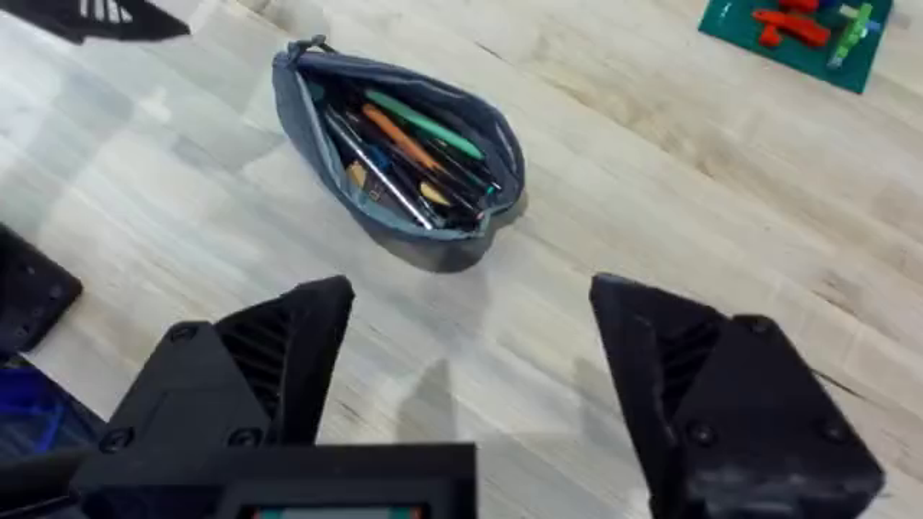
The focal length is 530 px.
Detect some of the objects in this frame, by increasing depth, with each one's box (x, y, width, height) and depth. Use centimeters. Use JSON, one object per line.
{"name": "green pen", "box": [365, 89, 120, 71], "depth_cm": 43.4}
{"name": "silver pen", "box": [323, 107, 111, 124], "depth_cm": 43.5}
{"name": "blue pencil case", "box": [273, 37, 252, 205], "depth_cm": 43.7}
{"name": "orange pen", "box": [362, 104, 79, 68], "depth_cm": 43.7}
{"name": "light green plastic clip", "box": [828, 3, 52, 66], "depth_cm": 46.8}
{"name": "red plastic clip", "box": [753, 9, 78, 37], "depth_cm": 48.5}
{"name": "green tray", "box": [699, 0, 194, 94], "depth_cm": 50.3}

